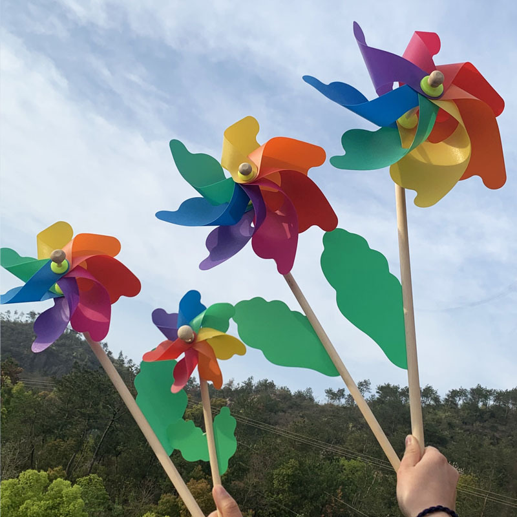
The length of the green plastic leaf located at 366,291 is what? [cm] -> 24.4
The yellow blade located at 435,163 width? [cm] -> 7.3
will need to grip the wooden dowel located at 408,315, how wide is it
[cm] -> 1.3
i need the depth for the pinwheel blade located at 369,108
[cm] -> 104.6
gripper aperture needed for the green plastic leaf located at 366,291? [cm] -> 9.9
Along the viewing direction, how far away is the pinwheel located at 419,145? [cm] -> 108.2
Depth reading at the green plastic leaf located at 366,291? [cm] -> 120.8
